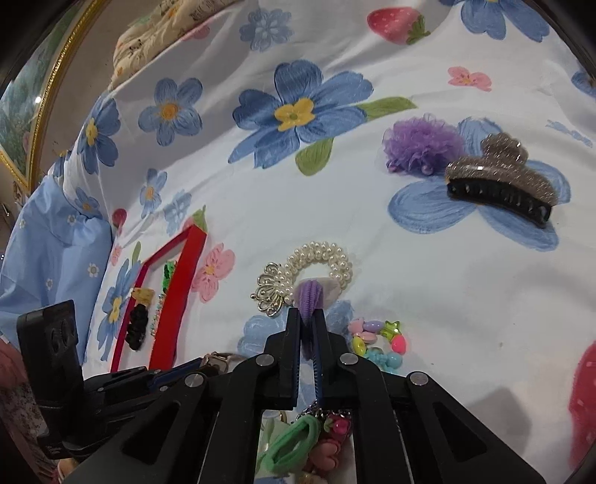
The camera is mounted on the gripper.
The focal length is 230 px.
1. Depth check: which is nearer the camera, the spot at x=267, y=100 or the spot at x=354, y=108?
The spot at x=354, y=108
2. Depth check: which is nearer the camera, the spot at x=353, y=278 or the spot at x=314, y=240?
The spot at x=353, y=278
3. Depth check: which is nearer the camera, the spot at x=190, y=271 or the spot at x=379, y=229?
The spot at x=379, y=229
4. The spot at x=373, y=175 — depth in inches? No need to be exact.
8 inches
5. If you measured straight from the spot at x=354, y=108 to the spot at x=353, y=278 with a ruler, what would you get in inches? No need to be exact.
11 inches
6. distance the spot at x=379, y=229 and the spot at x=314, y=240
Measure in inches. No need to be exact.
2 inches
7. Between the spot at x=190, y=271 and the spot at x=267, y=100, how far is it in inches? No need to be exact.
14 inches
